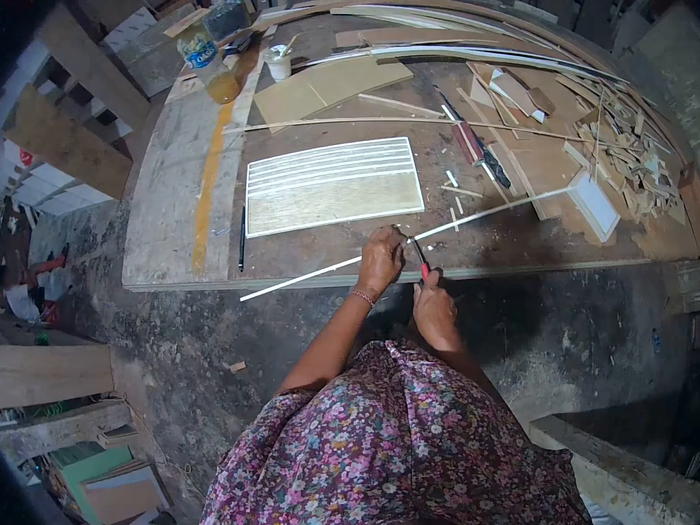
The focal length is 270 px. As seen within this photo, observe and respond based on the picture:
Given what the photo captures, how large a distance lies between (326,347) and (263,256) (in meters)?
0.22

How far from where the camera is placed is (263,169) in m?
0.52

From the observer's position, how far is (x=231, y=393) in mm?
1337

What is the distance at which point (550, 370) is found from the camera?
1.16 m

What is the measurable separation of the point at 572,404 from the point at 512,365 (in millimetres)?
570

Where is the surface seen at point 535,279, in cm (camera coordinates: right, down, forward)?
(107.8, 9.0, 129.7)

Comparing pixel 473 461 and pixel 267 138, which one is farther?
pixel 267 138

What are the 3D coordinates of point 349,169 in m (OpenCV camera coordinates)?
(-0.004, -0.182, 0.503)

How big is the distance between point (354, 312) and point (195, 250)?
42.9cm

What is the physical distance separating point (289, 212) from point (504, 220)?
424mm

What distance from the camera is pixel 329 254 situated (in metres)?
0.48

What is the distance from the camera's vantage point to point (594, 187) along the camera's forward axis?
1.464 ft

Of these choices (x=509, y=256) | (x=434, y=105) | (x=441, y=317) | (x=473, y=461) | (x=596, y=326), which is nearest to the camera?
(x=473, y=461)

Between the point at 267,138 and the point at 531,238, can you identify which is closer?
the point at 531,238

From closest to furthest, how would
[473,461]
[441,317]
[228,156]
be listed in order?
1. [473,461]
2. [441,317]
3. [228,156]

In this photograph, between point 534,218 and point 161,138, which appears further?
point 161,138

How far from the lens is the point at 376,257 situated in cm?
41.9

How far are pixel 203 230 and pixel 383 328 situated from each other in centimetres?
93.2

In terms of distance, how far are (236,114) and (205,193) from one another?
0.25 m

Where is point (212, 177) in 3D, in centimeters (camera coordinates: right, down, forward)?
(-35.5, -21.9, 60.2)

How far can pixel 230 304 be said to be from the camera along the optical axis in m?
1.42

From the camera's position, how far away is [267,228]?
1.623 ft

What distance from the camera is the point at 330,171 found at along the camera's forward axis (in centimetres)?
50.5
